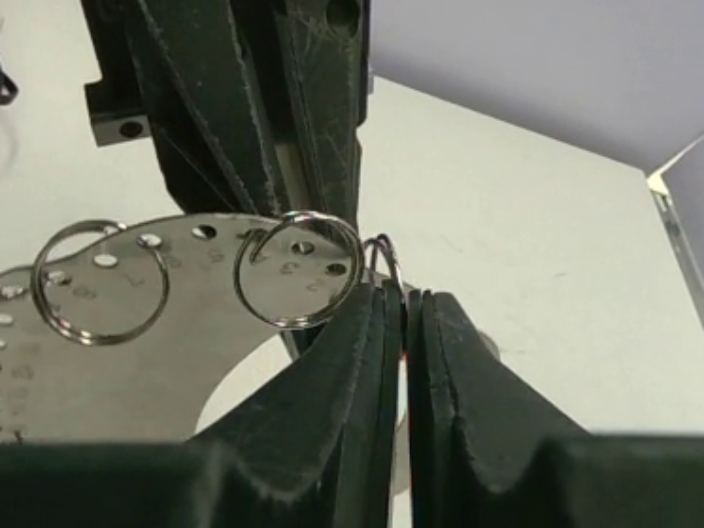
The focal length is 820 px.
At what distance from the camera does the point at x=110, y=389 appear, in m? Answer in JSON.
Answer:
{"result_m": 0.166}
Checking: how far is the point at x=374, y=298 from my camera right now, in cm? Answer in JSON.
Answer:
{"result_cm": 13.6}
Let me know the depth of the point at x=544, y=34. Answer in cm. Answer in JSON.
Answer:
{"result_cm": 78.4}
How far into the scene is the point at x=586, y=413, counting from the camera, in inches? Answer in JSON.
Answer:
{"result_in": 26.6}
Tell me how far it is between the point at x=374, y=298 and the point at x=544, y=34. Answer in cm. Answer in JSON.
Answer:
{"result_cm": 71.3}
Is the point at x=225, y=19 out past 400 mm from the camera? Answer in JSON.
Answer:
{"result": false}
